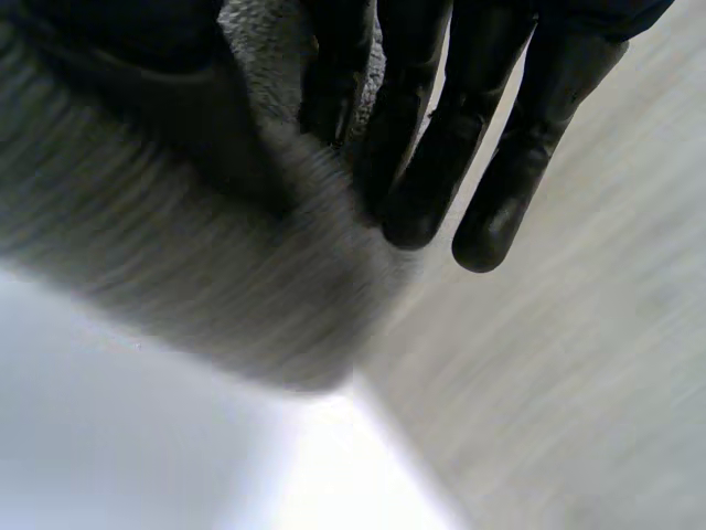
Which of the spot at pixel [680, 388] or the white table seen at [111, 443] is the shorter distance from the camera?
the white table seen at [111, 443]
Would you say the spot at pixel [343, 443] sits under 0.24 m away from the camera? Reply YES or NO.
NO
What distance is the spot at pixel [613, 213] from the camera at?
approx. 51.2 cm
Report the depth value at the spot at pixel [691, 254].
approx. 47.0 cm
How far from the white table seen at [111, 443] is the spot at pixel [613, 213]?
approx. 58.2 cm
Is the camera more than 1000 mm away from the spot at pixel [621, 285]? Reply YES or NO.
NO
